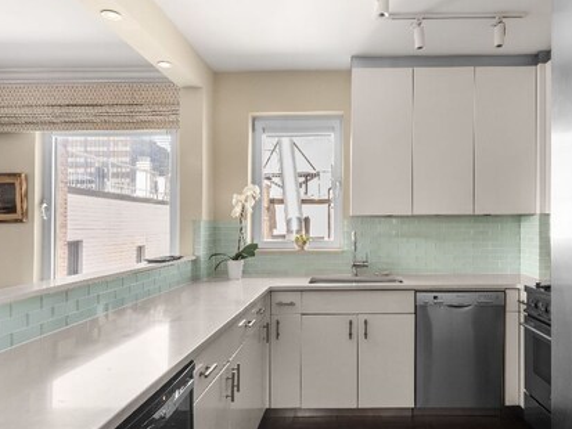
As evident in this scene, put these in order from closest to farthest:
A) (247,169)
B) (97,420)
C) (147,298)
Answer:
(97,420) → (147,298) → (247,169)

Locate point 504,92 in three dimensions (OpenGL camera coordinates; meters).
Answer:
(1.59, 0.89, -3.71)

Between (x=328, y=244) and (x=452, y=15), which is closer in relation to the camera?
(x=452, y=15)

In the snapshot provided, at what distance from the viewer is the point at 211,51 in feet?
12.0

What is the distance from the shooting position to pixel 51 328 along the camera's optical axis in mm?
2032

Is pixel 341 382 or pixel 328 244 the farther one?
pixel 328 244

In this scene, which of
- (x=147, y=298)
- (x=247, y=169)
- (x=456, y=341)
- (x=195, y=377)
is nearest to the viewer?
(x=195, y=377)

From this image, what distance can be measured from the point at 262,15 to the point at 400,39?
3.24 ft

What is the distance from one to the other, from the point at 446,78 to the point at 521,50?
1.80 ft

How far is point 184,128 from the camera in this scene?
3.80 m

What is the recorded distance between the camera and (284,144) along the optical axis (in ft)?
14.1

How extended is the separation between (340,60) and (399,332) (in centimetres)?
200

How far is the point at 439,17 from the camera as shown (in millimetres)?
2987

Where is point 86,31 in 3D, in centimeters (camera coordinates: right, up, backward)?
(-127, 117, -339)

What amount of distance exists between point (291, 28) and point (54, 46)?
1.71 meters

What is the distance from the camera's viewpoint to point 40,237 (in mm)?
4320

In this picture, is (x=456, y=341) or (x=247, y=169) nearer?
(x=456, y=341)

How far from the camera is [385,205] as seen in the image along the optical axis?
12.4ft

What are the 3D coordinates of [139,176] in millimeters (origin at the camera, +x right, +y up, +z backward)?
(-1178, 311, -4305)

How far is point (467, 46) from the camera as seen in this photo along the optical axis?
3.56m

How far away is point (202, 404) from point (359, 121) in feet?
8.04

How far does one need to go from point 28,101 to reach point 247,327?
268 cm

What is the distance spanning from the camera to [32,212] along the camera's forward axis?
4.26 m
